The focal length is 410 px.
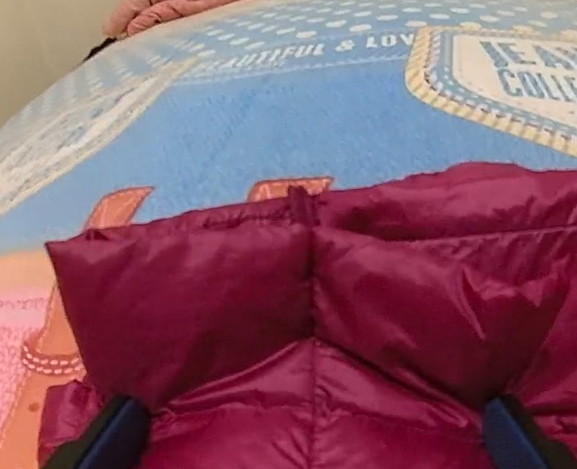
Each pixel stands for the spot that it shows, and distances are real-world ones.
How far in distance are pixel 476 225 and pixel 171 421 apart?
0.318 feet

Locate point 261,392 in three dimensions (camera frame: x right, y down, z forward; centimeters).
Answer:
(-0.7, 3.9, 9.6)

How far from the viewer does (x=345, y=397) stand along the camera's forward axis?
0.092 metres

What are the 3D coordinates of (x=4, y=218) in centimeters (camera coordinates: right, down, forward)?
(-27.6, -2.4, 32.4)

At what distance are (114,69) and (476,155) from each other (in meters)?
0.728

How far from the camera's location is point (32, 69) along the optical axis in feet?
5.460

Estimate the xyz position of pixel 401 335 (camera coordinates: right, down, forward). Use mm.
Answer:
(27, 24, 91)

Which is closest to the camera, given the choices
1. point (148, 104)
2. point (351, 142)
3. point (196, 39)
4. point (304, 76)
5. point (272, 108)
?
point (351, 142)

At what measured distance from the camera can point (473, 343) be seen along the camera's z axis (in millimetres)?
85

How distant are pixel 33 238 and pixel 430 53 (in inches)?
15.60

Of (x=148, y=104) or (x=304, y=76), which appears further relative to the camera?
(x=148, y=104)

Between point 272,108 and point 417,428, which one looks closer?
point 417,428

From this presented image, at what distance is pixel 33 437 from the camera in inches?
5.56

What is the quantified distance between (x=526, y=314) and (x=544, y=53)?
39.9cm

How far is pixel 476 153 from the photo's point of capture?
21.7cm

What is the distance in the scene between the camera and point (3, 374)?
0.174 meters

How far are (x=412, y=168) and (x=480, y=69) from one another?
182 millimetres

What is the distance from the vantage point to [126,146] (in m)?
0.342

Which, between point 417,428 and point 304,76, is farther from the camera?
point 304,76

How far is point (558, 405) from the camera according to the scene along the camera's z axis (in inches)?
3.28

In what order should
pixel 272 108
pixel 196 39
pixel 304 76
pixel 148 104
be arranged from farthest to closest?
pixel 196 39 → pixel 148 104 → pixel 304 76 → pixel 272 108

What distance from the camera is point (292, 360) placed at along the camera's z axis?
3.88 inches

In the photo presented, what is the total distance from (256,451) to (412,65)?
1.166 ft
